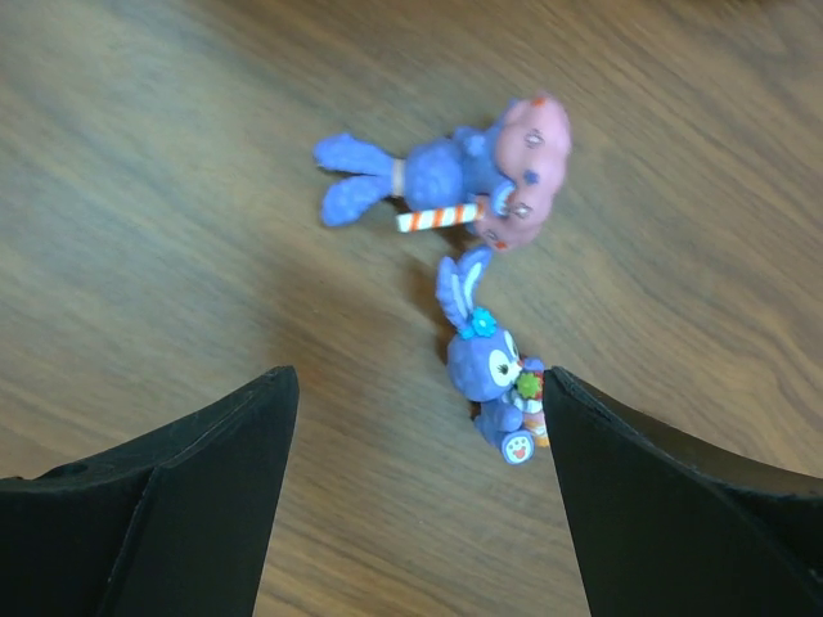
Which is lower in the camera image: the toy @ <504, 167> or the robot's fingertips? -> The robot's fingertips
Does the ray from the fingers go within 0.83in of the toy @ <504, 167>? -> No
